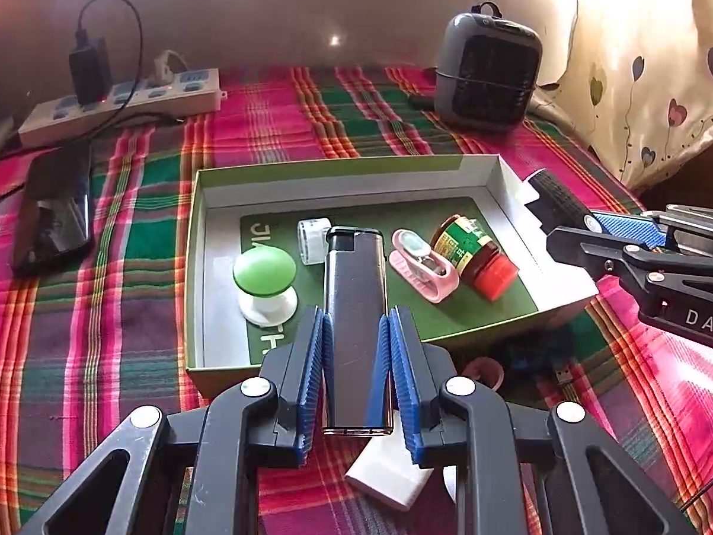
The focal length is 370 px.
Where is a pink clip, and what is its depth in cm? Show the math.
Location: (422, 265)
Endpoints: (391, 239), (451, 293)
Size in the image = √((451 − 391)² + (293 − 239)²) = 81 px
True size ≈ 5.0 cm
Depth = focal length × true size ÷ size in the image = 370 × 5.0 ÷ 81 = 22.8 cm
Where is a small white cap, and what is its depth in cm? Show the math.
Location: (313, 238)
Endpoints: (313, 218), (317, 264)
Size in the image = √((317 − 313)² + (264 − 218)²) = 46 px
True size ≈ 2.8 cm
Depth = focal length × true size ÷ size in the image = 370 × 2.8 ÷ 46 = 22.5 cm
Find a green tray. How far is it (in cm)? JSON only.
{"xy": [354, 167], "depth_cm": 26.5}
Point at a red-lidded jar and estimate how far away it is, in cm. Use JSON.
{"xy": [475, 250], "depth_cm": 21.7}
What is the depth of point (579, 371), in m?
0.190
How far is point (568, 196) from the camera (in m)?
0.169
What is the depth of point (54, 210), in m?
0.221
